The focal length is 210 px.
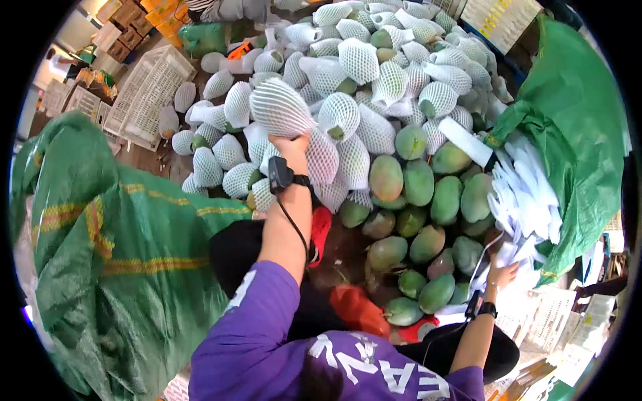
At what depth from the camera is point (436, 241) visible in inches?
24.20

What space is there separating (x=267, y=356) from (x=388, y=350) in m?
0.21

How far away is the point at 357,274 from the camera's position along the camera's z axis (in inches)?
27.89

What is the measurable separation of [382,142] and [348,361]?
0.57 metres

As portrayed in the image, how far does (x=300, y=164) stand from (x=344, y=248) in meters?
0.39

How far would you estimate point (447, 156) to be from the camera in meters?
0.55

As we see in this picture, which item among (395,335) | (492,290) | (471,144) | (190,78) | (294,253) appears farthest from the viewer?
(190,78)

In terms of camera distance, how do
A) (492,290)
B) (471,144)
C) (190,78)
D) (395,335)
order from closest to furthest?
(492,290) < (471,144) < (395,335) < (190,78)

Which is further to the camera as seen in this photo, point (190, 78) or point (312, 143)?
point (190, 78)

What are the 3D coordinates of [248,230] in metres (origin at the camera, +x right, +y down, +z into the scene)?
(-0.138, 0.053, 0.354)

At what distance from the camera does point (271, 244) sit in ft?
1.05

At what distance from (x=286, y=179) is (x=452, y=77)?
2.178ft

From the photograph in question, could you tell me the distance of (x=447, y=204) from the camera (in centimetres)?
54.8

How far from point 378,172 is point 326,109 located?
0.777ft

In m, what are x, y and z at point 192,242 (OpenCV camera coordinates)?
(-0.283, 0.088, 0.369)

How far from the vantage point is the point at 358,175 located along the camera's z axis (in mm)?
606

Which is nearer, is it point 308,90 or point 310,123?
point 310,123

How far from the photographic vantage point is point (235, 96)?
65.8 cm

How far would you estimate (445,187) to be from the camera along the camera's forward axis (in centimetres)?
56.8

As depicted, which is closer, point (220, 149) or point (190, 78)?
point (220, 149)

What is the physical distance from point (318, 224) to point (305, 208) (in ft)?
0.96

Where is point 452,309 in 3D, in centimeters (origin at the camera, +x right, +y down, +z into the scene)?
(46.3, 39.0, 56.0)

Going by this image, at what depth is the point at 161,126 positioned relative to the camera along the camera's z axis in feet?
2.54
